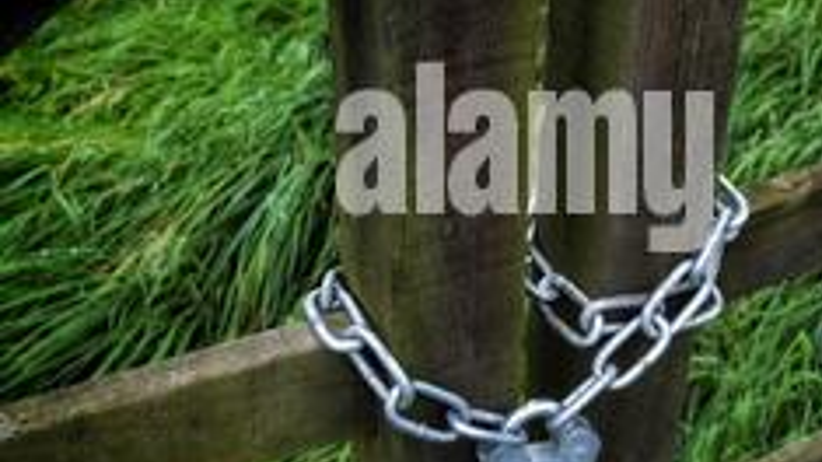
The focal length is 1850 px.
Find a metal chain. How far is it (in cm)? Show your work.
Position in the image: (564, 313)
Edges: (365, 383), (718, 292)
Size in pixels = sqrt((718 - 365)^2 + (383 - 292)^2) = 365 px
Real size: about 18.4 cm
Depth = focal length * real size / size in pixels = 1850 * 18.4 / 365 = 93.3 cm
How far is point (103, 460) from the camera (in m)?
0.896
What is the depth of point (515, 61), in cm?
84.5
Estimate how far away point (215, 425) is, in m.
0.918
